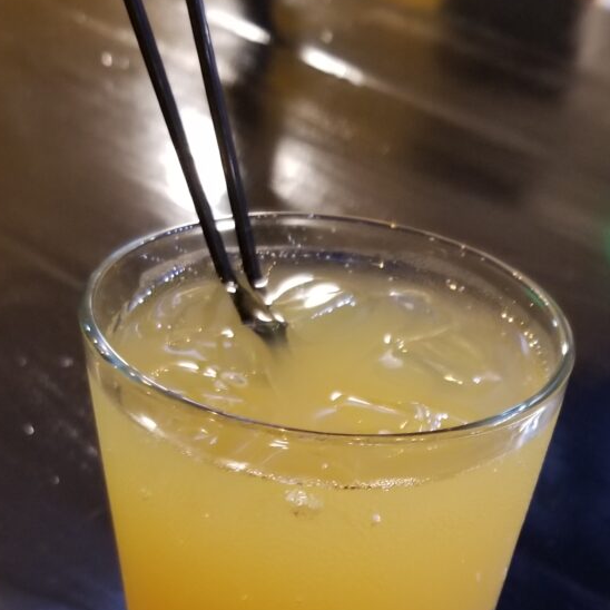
the orange drink observed depth (cm): 34.1
est. distance the glass rim located at column 324, row 433 to the orange drink located at column 311, row 541 (cm): 2.6
the glass rim major axis length (cm): 9.7
the glass rim depth from viewpoint (cm): 32.3
